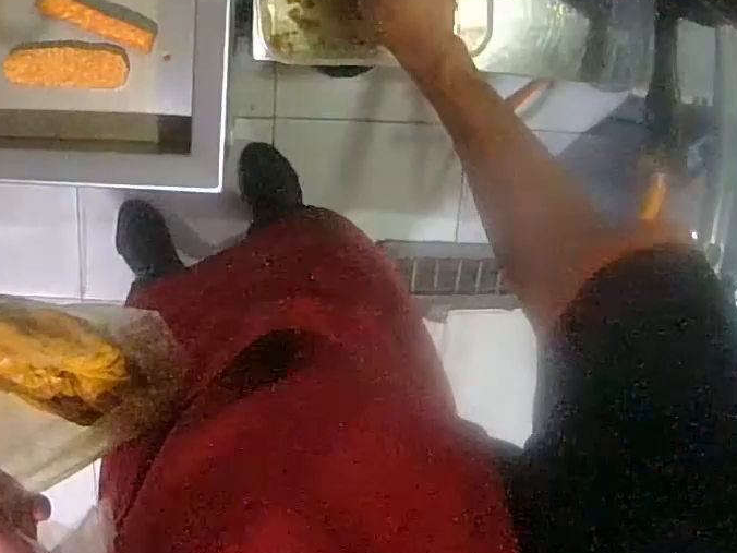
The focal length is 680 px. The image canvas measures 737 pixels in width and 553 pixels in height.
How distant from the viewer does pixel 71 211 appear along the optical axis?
1.306 meters

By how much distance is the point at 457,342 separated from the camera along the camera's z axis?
152.9 cm

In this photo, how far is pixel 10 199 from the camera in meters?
1.307

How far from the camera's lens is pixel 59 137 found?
1.639ft

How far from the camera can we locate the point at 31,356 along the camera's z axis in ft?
1.505

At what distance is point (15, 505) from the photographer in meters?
0.407
